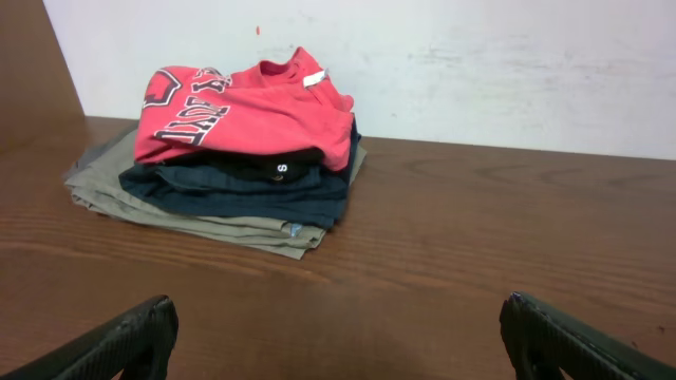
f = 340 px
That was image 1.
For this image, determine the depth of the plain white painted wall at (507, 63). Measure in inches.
About 21 inches
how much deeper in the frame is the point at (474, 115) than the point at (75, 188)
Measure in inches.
About 8 inches
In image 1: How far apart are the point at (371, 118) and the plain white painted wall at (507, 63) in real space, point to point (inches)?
About 9 inches
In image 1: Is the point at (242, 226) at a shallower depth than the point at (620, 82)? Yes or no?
Yes
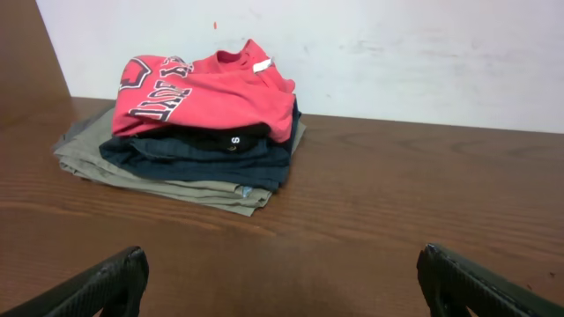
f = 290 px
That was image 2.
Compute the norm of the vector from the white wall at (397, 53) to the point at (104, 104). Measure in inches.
About 24 inches
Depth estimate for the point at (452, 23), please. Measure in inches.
About 19 inches
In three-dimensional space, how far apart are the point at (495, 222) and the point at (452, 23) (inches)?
About 14 inches
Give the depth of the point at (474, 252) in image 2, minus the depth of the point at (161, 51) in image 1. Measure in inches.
-10 inches
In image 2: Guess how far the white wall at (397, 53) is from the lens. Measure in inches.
About 21 inches
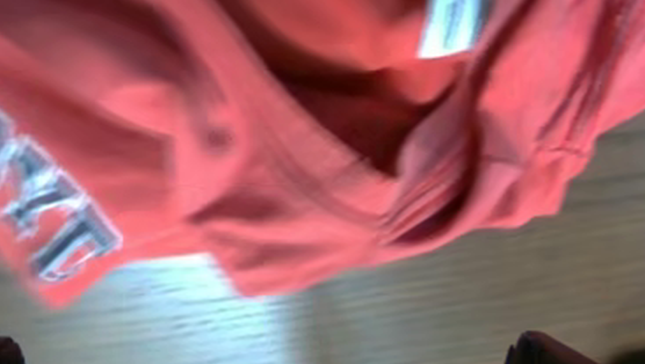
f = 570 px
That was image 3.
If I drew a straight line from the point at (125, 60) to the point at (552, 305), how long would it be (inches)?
About 10 inches
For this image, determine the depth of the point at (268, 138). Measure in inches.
About 6 inches
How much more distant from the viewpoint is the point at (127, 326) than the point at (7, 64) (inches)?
About 5 inches
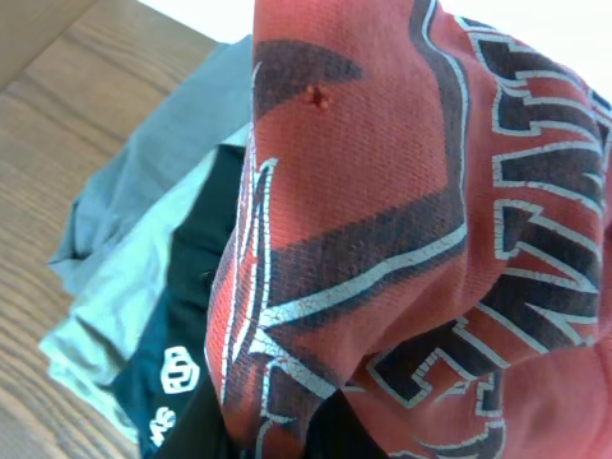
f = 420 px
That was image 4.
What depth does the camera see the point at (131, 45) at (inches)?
About 15 inches
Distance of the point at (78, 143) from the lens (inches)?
About 14 inches
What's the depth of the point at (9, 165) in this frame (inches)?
About 13 inches
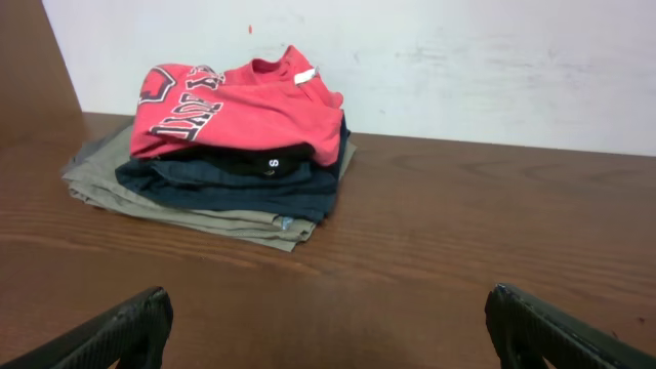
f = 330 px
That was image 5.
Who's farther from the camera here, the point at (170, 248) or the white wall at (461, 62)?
The white wall at (461, 62)
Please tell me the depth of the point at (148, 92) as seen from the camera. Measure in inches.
About 14 inches
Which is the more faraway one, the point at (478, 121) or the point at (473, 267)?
The point at (478, 121)
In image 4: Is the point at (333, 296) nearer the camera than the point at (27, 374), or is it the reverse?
The point at (333, 296)
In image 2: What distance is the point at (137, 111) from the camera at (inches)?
About 13 inches
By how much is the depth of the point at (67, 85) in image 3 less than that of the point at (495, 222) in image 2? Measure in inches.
8 inches
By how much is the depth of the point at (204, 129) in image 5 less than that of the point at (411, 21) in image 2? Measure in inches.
7 inches
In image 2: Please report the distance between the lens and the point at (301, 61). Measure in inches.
About 22 inches
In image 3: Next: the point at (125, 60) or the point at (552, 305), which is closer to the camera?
The point at (125, 60)
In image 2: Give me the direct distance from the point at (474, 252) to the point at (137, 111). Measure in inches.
About 16 inches
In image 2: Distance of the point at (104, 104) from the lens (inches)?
About 24 inches
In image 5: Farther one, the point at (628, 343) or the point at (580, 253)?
The point at (580, 253)
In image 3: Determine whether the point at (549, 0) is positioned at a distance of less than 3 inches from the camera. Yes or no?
No
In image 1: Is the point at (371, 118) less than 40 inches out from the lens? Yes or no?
Yes
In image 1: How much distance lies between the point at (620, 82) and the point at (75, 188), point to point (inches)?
About 30 inches
